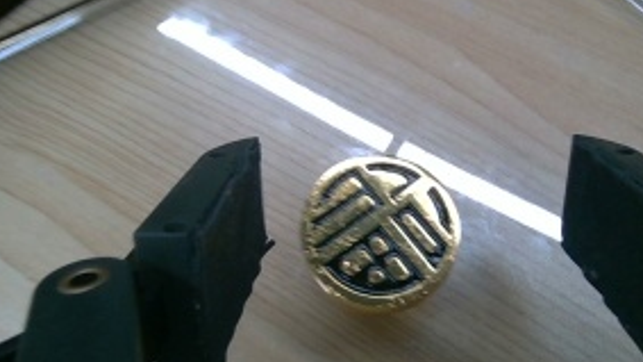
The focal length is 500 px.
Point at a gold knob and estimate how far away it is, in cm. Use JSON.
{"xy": [380, 231], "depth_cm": 10.6}
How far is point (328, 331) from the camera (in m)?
0.120
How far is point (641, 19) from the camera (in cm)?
16.7
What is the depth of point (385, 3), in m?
0.170
